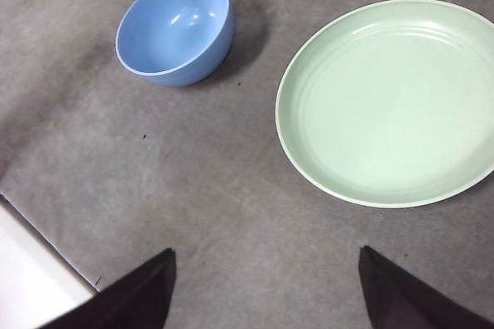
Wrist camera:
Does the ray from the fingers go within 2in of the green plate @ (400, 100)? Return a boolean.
False
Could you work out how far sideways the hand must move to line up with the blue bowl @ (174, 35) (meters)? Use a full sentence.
The lateral move that lines the hand up with the blue bowl @ (174, 35) is 0.112m left.
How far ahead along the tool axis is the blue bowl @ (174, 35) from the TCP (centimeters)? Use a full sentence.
The axial distance from the jaws to the blue bowl @ (174, 35) is 38.1cm.
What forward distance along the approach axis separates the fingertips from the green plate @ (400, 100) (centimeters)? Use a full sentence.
Counting only the direction the gripper points, the green plate @ (400, 100) is ahead of the jaw tips by 23.2cm.
